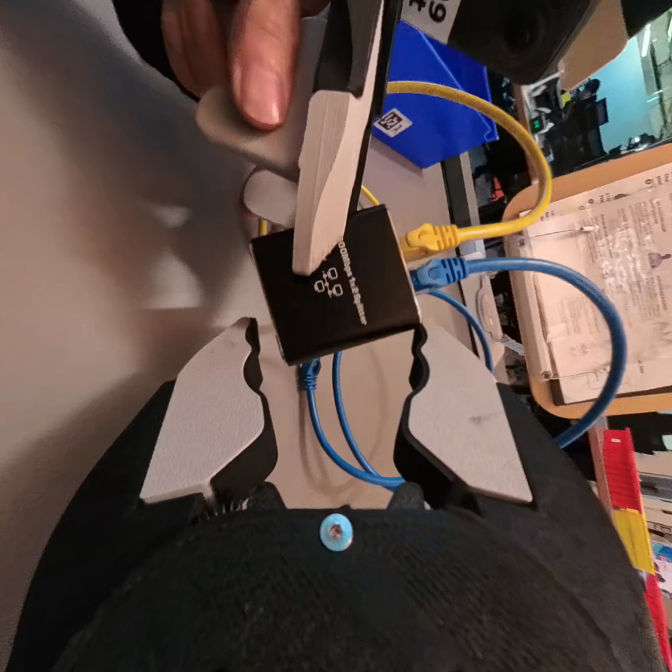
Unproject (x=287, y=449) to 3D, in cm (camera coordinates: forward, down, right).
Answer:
(20.7, 8.3, -3.6)

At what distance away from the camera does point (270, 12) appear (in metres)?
0.09

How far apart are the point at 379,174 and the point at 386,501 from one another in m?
0.37

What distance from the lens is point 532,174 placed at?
1346mm

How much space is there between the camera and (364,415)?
0.893 ft

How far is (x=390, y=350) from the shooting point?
1.045 feet

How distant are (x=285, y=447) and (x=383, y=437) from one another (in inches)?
4.72

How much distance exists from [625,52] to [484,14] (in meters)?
6.03

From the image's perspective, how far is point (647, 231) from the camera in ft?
1.20

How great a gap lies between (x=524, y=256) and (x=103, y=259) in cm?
45.7

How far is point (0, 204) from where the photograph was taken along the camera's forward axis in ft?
0.40

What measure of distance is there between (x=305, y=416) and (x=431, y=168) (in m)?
0.46

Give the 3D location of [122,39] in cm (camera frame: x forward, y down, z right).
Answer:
(16.5, -17.4, -12.5)

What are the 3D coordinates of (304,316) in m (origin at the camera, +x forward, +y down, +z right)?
(0.106, -0.007, -0.012)

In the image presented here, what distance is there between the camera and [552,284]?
0.40 metres

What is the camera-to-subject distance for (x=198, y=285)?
0.585 ft

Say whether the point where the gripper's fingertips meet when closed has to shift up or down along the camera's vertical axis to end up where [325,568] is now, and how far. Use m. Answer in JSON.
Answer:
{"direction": "down", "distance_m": 0.046}

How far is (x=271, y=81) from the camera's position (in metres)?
0.09

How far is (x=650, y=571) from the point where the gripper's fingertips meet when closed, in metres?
2.17

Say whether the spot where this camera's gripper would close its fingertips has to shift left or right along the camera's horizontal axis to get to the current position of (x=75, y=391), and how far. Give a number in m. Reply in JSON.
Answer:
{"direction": "left", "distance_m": 0.122}

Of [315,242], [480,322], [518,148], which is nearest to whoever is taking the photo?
[315,242]

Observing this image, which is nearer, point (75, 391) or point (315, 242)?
point (315, 242)

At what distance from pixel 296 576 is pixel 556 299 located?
1.578ft

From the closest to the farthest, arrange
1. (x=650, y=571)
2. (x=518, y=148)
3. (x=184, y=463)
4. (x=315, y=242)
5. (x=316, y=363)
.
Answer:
1. (x=184, y=463)
2. (x=315, y=242)
3. (x=316, y=363)
4. (x=650, y=571)
5. (x=518, y=148)

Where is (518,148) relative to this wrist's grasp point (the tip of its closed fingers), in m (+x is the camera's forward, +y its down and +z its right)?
(1.520, -1.097, 1.078)

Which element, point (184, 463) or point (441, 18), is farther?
point (441, 18)

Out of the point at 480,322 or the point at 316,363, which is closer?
the point at 316,363
